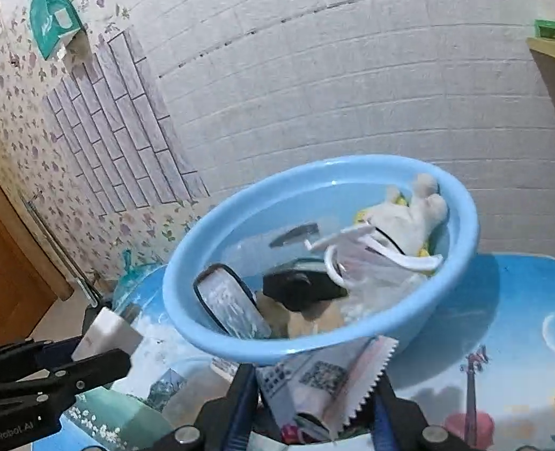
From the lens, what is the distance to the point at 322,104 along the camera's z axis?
71.5 cm

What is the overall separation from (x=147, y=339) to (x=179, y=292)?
16.6 cm

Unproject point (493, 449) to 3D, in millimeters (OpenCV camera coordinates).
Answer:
(134, 135, 137)

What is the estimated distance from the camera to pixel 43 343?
0.587 ft

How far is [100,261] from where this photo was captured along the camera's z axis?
1.58 meters

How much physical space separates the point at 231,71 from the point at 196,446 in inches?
31.74

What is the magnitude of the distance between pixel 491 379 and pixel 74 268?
169.2 centimetres

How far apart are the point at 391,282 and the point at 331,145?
2.007 ft

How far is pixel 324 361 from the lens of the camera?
4.13 inches

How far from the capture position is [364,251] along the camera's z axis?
0.758ft

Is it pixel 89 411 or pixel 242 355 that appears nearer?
pixel 242 355

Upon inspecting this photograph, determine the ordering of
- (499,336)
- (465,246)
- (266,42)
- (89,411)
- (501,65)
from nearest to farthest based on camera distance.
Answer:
(465,246)
(499,336)
(89,411)
(501,65)
(266,42)

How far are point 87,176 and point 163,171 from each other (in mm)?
448

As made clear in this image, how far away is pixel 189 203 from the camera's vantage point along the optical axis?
1065 millimetres

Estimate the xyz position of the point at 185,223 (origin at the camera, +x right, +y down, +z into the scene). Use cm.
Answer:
(-32.3, -1.3, 113.2)

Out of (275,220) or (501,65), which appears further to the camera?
(501,65)

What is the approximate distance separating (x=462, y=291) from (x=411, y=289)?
0.349 ft

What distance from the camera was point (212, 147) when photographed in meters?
0.90

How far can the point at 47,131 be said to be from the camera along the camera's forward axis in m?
1.11

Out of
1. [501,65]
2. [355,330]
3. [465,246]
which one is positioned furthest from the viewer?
[501,65]

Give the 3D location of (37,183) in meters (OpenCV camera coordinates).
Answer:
(-1.246, -0.283, 1.373)

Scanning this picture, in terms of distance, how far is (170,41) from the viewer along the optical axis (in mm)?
734

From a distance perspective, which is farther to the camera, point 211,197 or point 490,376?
point 211,197
